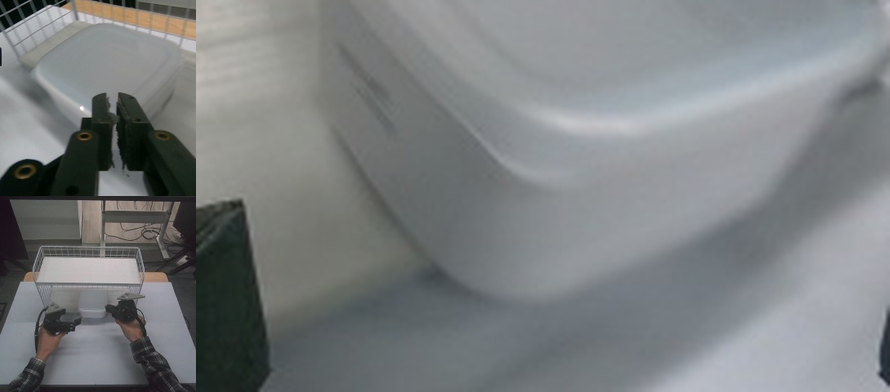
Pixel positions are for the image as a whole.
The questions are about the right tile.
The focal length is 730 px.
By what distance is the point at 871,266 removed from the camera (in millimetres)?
247

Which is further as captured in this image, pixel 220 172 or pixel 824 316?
pixel 824 316

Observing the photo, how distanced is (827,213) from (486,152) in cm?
16.8

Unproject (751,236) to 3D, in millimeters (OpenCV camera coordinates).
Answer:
(69, 14, 243)

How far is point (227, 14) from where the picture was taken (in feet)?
0.776

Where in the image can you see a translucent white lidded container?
[569, 41]

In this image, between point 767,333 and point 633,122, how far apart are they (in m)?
0.106

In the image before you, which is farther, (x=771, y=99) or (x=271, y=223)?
(x=271, y=223)

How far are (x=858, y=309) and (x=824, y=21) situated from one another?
9.9 centimetres

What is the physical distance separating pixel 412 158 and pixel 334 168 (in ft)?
0.145

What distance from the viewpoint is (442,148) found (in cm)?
15.1

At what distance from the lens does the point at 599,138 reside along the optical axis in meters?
0.136

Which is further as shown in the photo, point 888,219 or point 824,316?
point 888,219

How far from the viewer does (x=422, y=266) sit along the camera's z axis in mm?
188

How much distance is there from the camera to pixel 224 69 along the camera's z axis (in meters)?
0.218

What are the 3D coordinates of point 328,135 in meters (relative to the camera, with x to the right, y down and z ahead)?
(-0.061, -0.017, 0.208)

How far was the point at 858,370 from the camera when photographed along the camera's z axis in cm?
21.4

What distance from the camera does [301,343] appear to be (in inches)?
6.96
